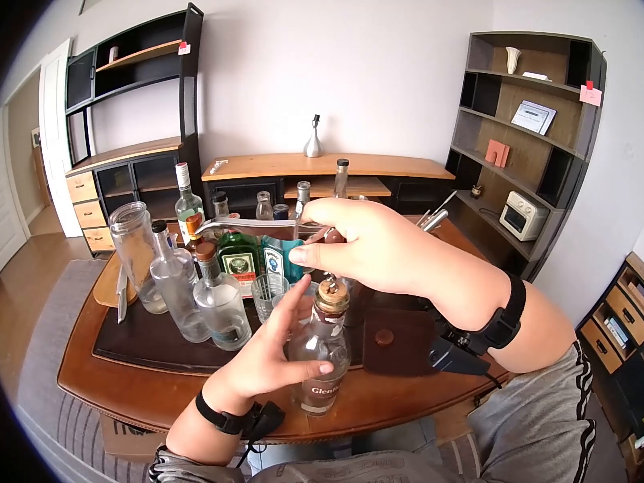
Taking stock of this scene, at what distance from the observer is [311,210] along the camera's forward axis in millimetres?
192

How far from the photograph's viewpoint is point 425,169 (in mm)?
1869

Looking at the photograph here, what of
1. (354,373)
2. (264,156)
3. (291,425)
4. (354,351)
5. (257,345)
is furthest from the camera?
(264,156)

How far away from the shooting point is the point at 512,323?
159 millimetres

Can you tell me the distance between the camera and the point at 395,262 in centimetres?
16.9

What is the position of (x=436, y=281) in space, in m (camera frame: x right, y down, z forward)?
(0.083, 0.030, 0.165)

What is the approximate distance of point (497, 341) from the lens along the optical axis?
0.16m

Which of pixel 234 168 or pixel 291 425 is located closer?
pixel 291 425

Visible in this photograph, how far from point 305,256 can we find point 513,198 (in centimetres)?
187.3

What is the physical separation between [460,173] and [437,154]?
0.30m

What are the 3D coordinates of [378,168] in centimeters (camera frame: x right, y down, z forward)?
(43.4, -57.2, 185.6)

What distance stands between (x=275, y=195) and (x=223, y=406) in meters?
1.45

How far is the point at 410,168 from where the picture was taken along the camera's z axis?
1.88 metres

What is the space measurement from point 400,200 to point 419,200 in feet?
0.62

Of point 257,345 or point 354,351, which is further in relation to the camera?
point 354,351

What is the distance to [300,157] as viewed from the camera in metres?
1.76

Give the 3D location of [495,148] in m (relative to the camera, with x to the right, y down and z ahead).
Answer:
(1.377, -0.753, 1.520)

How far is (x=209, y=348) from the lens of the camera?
0.46 metres

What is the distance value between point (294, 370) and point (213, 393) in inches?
4.45

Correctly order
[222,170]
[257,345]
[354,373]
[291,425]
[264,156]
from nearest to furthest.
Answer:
1. [257,345]
2. [291,425]
3. [354,373]
4. [222,170]
5. [264,156]

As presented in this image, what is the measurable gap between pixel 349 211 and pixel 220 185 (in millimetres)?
1458

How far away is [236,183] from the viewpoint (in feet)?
4.83
